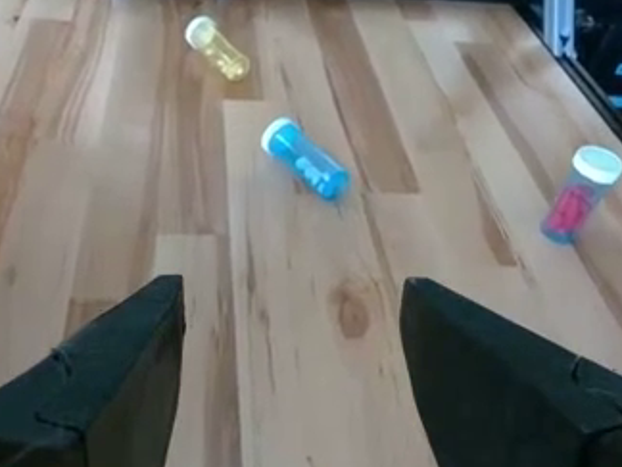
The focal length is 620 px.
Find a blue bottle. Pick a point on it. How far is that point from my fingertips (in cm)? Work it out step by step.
Where the fingertips would meet: pixel (305, 308), depth ≈ 11.0 cm
Blue bottle: pixel (323, 173), depth ≈ 40.7 cm
Ahead = object depth - fingertip depth = 40.7 - 11.0 = 29.7 cm
Right of the fingertips ≈ 3.9 cm
Down from the fingertips ≈ -3.6 cm
Total distance = √(ahead² + right² + down²) = √(29.7² + 3.9² + (-3.6)²) = 30.2 cm
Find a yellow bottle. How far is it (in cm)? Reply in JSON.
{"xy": [202, 33], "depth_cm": 51.7}
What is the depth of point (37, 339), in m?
0.32
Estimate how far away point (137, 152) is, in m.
0.43
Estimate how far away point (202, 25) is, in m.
0.52
